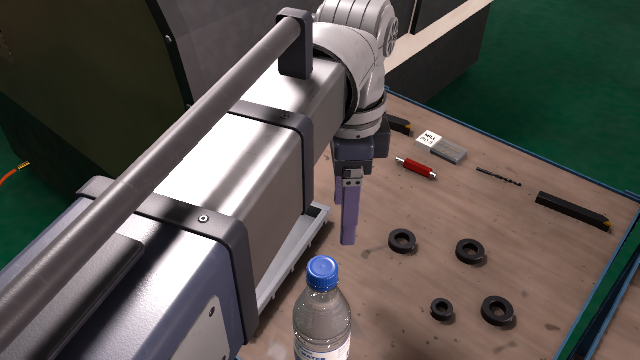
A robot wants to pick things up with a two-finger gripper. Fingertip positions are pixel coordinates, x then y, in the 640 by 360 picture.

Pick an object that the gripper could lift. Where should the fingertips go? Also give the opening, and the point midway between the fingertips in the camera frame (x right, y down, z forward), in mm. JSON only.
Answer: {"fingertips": [[448, 247], [490, 260]], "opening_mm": 64, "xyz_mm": [227, 112, 801]}

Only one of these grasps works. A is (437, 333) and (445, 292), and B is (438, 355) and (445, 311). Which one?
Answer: A

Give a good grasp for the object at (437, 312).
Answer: [[422, 306], [459, 318]]

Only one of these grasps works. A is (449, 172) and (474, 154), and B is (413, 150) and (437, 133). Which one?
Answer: B

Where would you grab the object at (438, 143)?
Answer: [[432, 158], [450, 139]]

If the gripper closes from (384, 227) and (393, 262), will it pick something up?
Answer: No

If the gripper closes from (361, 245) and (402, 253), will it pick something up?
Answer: No

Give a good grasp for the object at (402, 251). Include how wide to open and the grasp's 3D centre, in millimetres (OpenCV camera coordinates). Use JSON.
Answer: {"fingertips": [[381, 239], [421, 246]], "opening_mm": 62, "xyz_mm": [126, 98, 816]}

